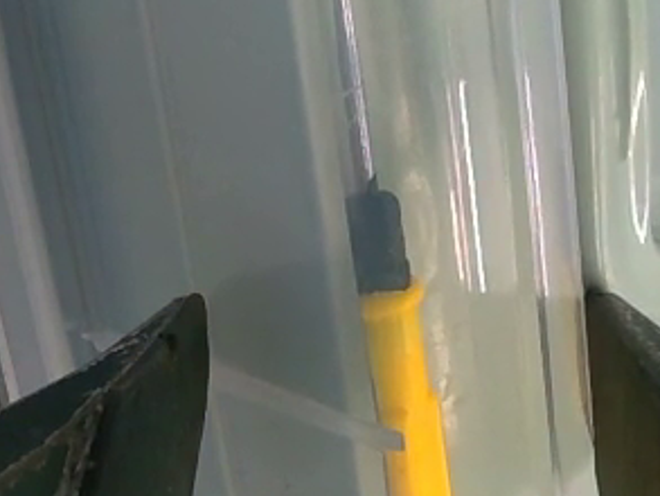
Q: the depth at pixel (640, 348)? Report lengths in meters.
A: 0.11 meters
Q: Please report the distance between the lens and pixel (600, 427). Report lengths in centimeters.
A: 13 centimeters
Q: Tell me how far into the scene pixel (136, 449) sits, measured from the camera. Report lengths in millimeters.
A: 109 millimeters
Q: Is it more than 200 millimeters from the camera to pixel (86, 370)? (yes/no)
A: no
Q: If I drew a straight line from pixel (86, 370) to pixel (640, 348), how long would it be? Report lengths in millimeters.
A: 71 millimeters
